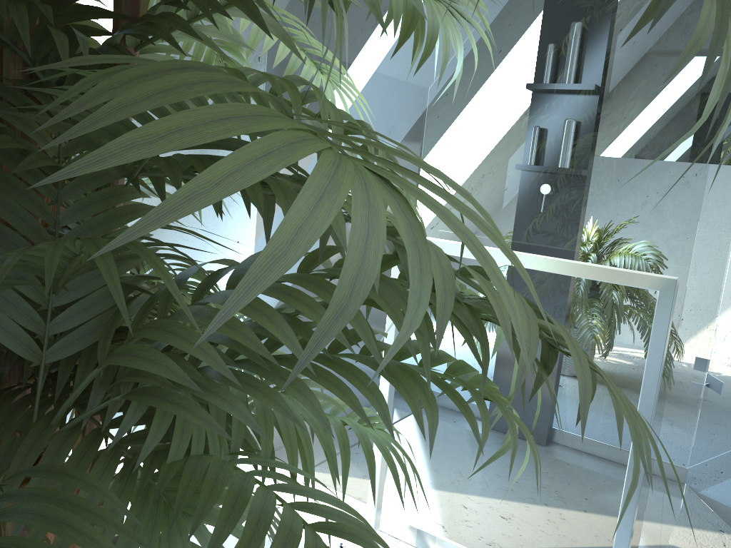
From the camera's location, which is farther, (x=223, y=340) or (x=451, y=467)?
(x=451, y=467)

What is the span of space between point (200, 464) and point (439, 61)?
1.35 metres

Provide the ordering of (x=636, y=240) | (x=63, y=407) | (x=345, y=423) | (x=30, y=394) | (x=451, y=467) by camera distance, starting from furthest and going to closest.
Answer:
(x=451, y=467) → (x=636, y=240) → (x=345, y=423) → (x=30, y=394) → (x=63, y=407)

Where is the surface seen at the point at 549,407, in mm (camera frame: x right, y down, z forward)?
(434, 316, 1495)

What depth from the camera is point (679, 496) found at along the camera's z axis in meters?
2.18

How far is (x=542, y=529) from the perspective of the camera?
1.53 m

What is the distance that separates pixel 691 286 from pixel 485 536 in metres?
1.20

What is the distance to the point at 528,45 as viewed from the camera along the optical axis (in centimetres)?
145

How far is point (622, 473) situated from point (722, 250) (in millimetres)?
1103

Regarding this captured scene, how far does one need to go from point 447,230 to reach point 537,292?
0.27 m

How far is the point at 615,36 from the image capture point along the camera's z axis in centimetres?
134

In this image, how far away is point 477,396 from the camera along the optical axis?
48cm

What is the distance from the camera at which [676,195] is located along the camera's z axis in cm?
130

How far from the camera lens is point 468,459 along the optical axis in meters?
1.63

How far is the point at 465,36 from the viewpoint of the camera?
5.02 feet

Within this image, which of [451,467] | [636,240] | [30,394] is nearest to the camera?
[30,394]

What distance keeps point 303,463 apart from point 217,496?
132mm

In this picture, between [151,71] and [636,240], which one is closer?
[151,71]

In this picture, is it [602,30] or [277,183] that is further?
[602,30]

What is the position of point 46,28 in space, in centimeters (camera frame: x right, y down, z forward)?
(-22, -17, 43)

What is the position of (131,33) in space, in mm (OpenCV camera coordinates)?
(-176, -181, 476)

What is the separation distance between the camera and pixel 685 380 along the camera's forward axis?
225 centimetres

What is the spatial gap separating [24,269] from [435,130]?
4.26 feet
